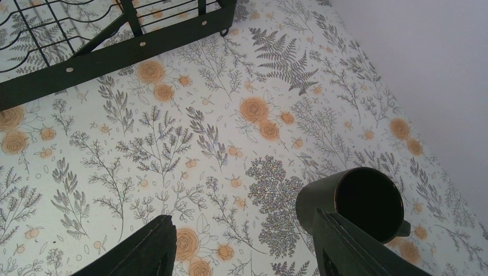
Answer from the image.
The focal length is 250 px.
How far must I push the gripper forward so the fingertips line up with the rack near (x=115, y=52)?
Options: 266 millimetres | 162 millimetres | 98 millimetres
266 millimetres
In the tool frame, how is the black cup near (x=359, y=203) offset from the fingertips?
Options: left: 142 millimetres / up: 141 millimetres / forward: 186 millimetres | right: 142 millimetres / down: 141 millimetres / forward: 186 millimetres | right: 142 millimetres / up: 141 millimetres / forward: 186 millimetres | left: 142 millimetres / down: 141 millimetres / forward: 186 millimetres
right: 142 millimetres / down: 141 millimetres / forward: 186 millimetres
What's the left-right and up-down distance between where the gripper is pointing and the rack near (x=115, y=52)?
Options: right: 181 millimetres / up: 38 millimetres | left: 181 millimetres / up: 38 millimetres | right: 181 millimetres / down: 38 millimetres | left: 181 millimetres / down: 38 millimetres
left: 181 millimetres / up: 38 millimetres
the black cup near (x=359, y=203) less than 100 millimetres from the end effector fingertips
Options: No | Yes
No
